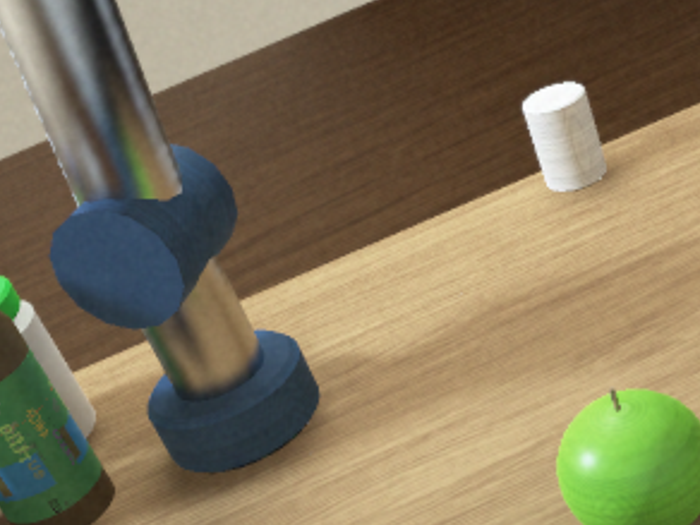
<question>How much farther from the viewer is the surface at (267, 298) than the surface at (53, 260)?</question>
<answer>approximately 0.196 metres</answer>
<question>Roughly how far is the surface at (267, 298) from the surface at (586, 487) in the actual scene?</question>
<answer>approximately 0.369 metres</answer>
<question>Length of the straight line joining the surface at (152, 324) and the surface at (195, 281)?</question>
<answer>approximately 0.028 metres</answer>
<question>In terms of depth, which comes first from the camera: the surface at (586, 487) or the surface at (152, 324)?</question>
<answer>the surface at (586, 487)</answer>
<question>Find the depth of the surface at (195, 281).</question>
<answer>approximately 0.586 metres</answer>
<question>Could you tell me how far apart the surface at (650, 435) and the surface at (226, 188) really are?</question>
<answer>approximately 0.265 metres</answer>
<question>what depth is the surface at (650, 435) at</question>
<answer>approximately 0.430 metres</answer>
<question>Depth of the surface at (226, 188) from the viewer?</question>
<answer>approximately 0.610 metres</answer>
